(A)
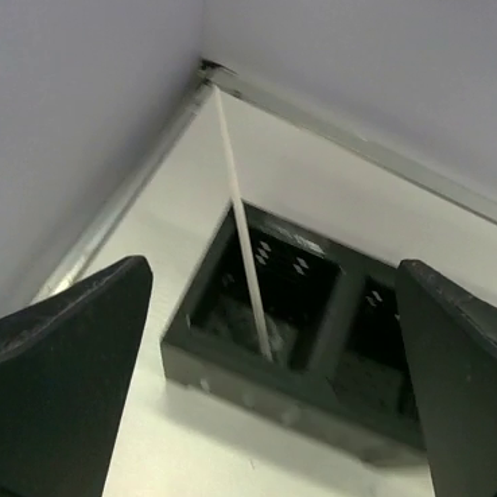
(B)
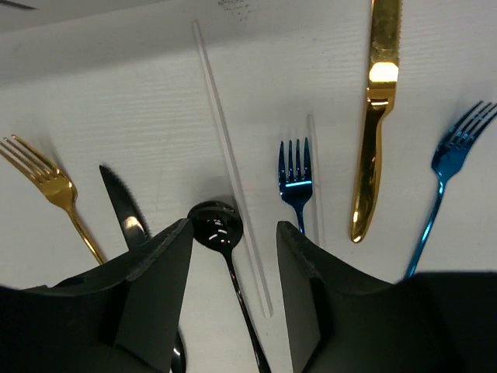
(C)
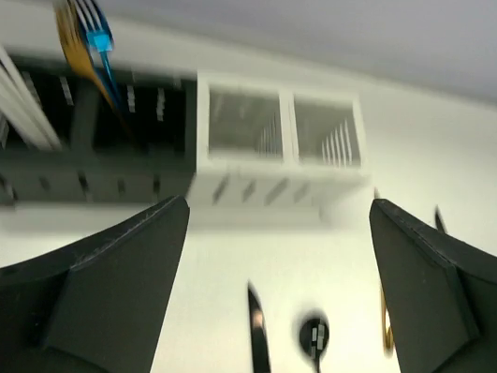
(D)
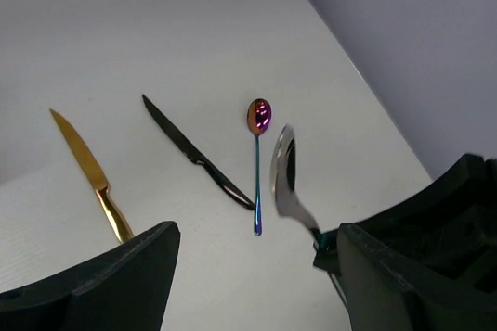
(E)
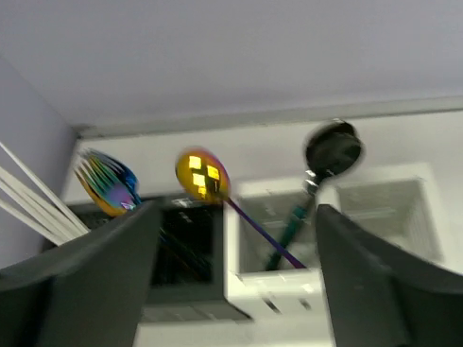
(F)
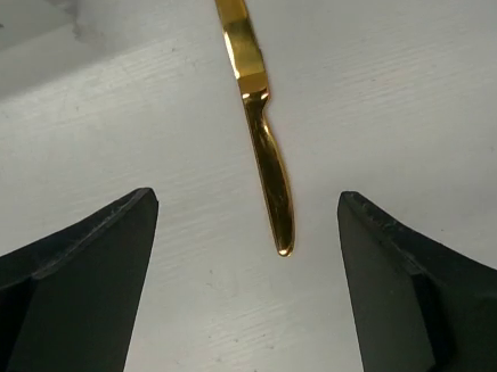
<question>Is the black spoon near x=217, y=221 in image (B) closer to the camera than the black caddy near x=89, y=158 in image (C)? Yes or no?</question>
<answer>yes</answer>
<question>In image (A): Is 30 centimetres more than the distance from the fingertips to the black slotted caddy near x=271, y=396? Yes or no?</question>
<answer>yes</answer>
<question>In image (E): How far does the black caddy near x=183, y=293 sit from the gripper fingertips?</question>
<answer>~19.3 centimetres</answer>
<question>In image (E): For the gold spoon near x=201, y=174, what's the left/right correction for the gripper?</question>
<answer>3.5 centimetres to the left</answer>
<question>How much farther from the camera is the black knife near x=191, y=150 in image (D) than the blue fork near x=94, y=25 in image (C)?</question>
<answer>19.2 centimetres</answer>
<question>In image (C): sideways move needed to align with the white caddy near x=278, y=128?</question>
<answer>1.0 centimetres to the left</answer>
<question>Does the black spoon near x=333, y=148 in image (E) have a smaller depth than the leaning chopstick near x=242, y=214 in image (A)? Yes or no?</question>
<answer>yes</answer>
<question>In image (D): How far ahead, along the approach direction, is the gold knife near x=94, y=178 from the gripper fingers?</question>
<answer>~19.5 centimetres</answer>
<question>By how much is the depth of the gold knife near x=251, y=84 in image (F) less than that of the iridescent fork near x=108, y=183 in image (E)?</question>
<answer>5.6 centimetres</answer>
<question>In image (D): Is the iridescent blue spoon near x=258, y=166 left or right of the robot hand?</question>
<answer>left</answer>
